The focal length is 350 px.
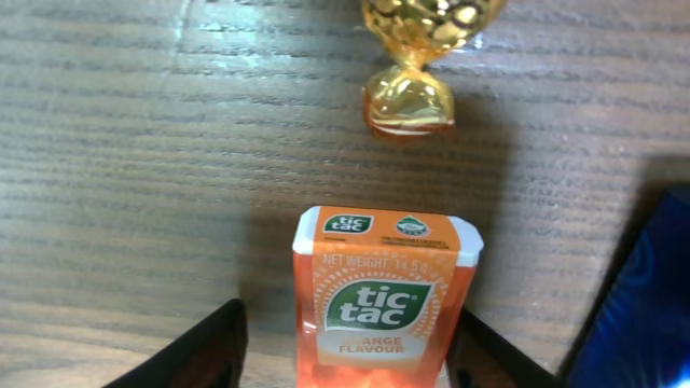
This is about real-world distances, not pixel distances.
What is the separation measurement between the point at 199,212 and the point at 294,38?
1.80 inches

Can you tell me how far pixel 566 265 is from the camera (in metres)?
0.09

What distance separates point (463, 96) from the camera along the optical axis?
0.07 metres

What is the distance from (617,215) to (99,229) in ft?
0.41

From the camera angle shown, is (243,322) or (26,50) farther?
(243,322)

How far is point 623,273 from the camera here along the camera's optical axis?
0.268 ft

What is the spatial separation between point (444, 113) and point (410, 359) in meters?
0.06

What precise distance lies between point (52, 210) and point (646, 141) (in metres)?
0.14

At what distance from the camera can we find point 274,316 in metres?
0.10

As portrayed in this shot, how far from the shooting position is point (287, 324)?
3.90 inches

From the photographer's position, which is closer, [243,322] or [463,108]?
[463,108]

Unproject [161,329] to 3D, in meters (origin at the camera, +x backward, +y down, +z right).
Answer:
(-0.102, 0.040, -0.052)

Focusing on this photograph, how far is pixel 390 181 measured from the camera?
78mm

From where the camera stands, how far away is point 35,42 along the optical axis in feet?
0.22

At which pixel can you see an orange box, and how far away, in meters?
(383, 296), 0.074 meters

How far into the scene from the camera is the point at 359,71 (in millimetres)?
67

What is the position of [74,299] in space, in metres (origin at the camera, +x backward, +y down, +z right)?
(-0.099, 0.030, -0.075)

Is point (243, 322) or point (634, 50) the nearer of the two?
point (634, 50)
